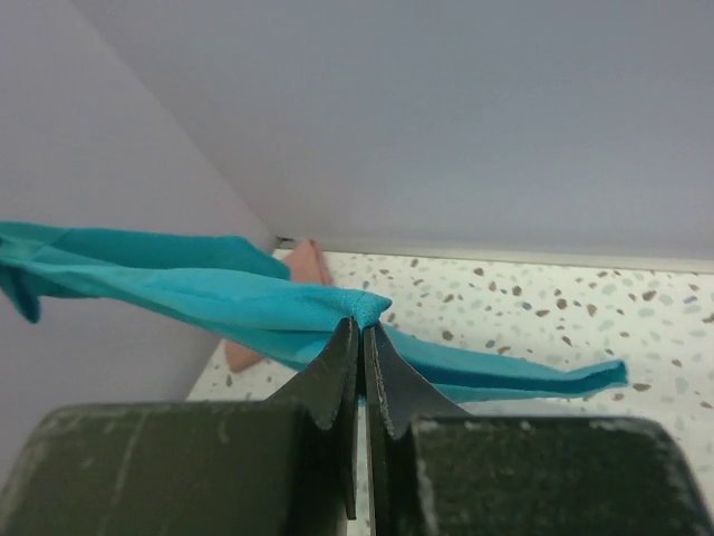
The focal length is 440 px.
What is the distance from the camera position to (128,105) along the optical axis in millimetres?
778

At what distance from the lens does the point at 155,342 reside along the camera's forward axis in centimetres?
85.4

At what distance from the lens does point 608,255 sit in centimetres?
66.0

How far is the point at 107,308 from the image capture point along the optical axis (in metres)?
0.78

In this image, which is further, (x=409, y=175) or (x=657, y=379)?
(x=409, y=175)

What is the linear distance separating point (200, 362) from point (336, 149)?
1.787 feet

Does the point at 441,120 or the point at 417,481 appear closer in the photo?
the point at 417,481

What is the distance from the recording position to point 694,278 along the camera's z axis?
0.58 metres

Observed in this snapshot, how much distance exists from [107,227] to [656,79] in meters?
0.83

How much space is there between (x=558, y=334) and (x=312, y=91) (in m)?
0.50

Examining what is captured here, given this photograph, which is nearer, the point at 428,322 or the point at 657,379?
the point at 657,379

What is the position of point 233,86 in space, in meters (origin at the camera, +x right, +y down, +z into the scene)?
(-0.212, -0.301, 0.698)

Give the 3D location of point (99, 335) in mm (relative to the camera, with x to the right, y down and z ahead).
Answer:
(-471, 107, 769)

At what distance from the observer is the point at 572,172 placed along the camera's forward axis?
1.888 ft

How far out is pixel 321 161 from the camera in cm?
76.7

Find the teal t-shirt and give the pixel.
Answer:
[223,293]

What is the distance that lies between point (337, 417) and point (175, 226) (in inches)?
35.22

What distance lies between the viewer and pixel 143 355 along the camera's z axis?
83.7cm
